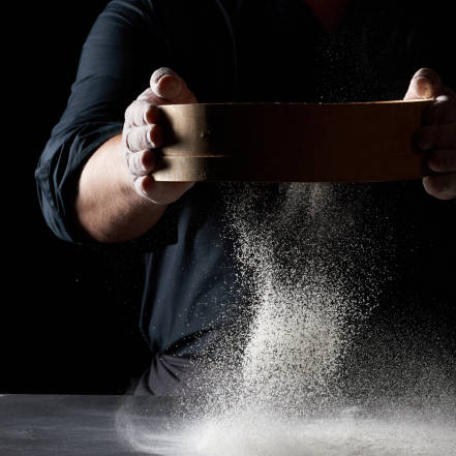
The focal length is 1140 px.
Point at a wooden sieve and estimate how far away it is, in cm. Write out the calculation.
Position in the image: (292, 142)
Endpoints: (159, 150), (412, 140)
Size in the image = √((412 - 159)² + (150 - 140)²) = 253 px
True size ≈ 24.5 cm
Depth = focal length · true size / size in the image = 1140 · 24.5 / 253 = 110.4 cm
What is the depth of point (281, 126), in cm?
109.5
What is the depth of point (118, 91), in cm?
161.2
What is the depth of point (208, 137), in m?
1.112
